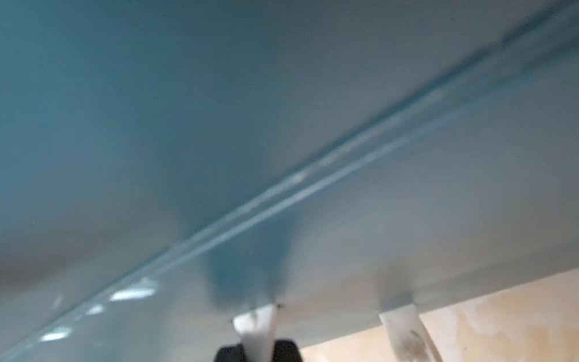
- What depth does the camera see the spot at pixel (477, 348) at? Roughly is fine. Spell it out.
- Seventeen centimetres.
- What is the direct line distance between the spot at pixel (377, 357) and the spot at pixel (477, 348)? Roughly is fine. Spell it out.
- Four centimetres.
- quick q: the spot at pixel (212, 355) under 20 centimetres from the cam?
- Yes.
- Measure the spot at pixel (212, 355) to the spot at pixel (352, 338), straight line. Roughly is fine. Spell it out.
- Eight centimetres.
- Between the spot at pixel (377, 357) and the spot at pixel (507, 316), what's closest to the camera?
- The spot at pixel (507, 316).
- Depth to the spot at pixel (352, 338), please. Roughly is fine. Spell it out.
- Twenty centimetres.
